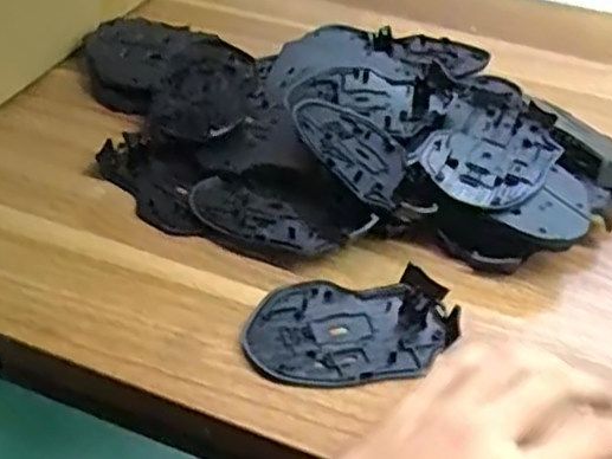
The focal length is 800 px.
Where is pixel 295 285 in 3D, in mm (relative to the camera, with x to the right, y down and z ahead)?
(-6, 32, 464)

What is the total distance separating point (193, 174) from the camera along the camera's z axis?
1.726ft

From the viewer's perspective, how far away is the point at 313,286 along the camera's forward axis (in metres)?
0.465

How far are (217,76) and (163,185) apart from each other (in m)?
0.122

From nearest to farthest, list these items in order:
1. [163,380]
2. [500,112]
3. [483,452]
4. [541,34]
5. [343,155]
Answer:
1. [483,452]
2. [163,380]
3. [343,155]
4. [500,112]
5. [541,34]

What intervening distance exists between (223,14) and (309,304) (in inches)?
16.33

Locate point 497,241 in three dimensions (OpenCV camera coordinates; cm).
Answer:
(11.3, 0.7, 48.0)

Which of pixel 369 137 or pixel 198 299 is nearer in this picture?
pixel 198 299

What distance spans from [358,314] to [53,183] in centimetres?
21.8

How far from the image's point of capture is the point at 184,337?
43.8 cm

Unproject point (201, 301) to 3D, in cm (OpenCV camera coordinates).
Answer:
(-6.0, 4.1, 45.9)

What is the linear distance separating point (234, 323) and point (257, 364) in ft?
0.114

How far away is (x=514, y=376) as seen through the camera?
341 mm

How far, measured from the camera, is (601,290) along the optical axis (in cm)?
49.5

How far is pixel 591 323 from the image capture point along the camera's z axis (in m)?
0.471

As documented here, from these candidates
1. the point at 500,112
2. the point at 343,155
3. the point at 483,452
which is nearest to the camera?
the point at 483,452

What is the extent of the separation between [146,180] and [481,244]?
8.58 inches

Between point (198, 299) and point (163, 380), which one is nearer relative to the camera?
point (163, 380)

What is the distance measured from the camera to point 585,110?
65.3 cm

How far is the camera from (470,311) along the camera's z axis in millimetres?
455

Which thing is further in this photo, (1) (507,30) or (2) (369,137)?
(1) (507,30)

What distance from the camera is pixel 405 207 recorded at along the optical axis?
0.478 metres

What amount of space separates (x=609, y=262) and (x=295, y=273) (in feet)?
0.667
